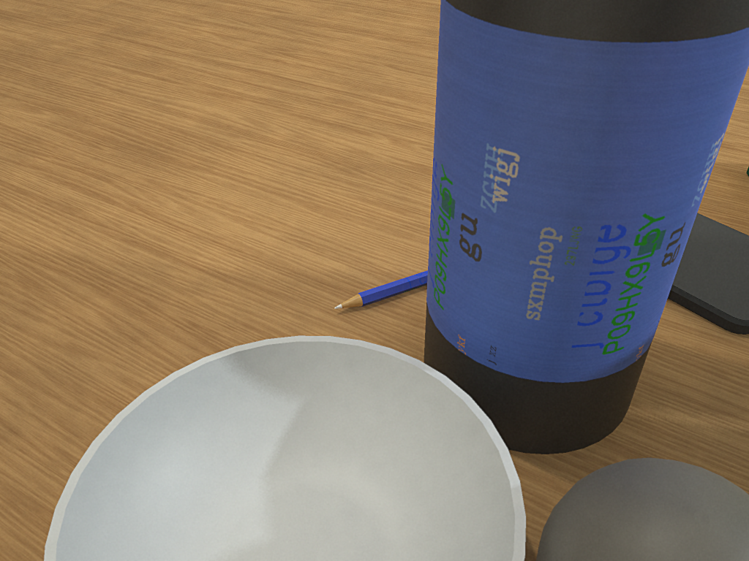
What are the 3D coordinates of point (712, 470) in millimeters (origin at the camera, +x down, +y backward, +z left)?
(70, -240, -125)

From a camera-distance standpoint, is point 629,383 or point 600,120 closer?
point 600,120

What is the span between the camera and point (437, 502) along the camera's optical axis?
216 mm

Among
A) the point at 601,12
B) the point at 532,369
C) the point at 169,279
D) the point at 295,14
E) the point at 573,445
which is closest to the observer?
the point at 601,12

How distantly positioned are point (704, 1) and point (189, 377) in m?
0.19

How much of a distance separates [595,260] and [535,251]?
0.058 ft

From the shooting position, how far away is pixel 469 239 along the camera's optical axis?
0.20 meters

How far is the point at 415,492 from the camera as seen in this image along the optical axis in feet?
0.73

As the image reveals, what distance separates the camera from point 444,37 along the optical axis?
0.18 meters

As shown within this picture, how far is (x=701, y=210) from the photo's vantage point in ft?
1.24

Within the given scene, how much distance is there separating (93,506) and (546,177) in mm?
164

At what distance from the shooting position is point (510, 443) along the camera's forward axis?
246mm

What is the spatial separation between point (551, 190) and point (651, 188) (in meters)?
0.03

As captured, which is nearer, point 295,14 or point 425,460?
point 425,460

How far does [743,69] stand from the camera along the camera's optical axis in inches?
6.66

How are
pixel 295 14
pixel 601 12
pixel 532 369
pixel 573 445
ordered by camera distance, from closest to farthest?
pixel 601 12 → pixel 532 369 → pixel 573 445 → pixel 295 14

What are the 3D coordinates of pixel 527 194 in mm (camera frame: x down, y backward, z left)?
(-24, -182, -43)

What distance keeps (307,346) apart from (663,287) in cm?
12.4

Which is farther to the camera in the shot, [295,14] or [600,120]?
[295,14]

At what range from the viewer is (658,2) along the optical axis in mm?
145

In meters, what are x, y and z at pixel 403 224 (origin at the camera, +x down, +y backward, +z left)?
(-0.032, -0.372, -0.017)

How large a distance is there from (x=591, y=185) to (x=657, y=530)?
88mm

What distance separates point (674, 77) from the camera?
0.16 m
